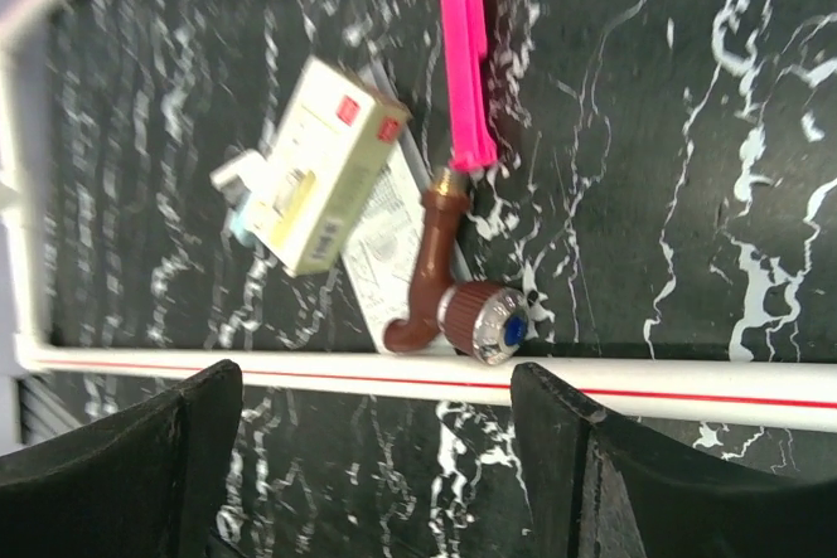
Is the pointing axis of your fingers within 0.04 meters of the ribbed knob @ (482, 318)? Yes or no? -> No
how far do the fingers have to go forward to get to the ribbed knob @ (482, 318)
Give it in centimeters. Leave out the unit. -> 7.6
